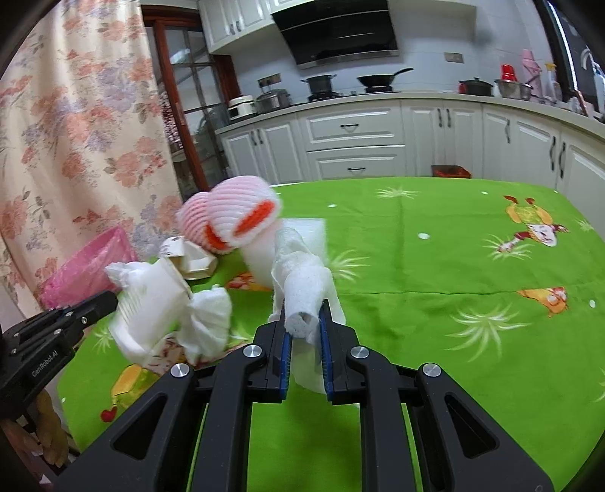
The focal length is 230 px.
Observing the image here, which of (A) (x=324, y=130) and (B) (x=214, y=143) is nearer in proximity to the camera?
(A) (x=324, y=130)

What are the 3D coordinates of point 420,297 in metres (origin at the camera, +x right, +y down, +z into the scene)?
(0.100, 0.040, 0.180)

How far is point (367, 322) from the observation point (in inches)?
6.96

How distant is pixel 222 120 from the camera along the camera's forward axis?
2.04 meters

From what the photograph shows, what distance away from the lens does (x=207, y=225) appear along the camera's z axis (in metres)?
0.28

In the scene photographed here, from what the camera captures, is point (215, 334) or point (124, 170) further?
point (124, 170)

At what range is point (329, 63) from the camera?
1569 millimetres

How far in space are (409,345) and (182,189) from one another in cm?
222.1

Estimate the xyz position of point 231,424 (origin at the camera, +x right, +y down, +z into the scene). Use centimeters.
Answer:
(-1.8, 4.3, 4.4)

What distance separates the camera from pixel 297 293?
104 mm

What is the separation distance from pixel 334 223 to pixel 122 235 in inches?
15.09

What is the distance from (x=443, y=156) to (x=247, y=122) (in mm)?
1508

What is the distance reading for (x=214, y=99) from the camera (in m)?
1.89

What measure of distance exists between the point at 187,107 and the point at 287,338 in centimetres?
231.8

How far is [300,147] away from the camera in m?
1.65

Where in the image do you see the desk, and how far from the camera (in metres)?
(434,265), 0.208 metres

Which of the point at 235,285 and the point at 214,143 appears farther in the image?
the point at 214,143

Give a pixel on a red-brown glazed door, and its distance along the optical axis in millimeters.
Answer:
[188, 94], 1623 millimeters

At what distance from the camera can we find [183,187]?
74.61 inches
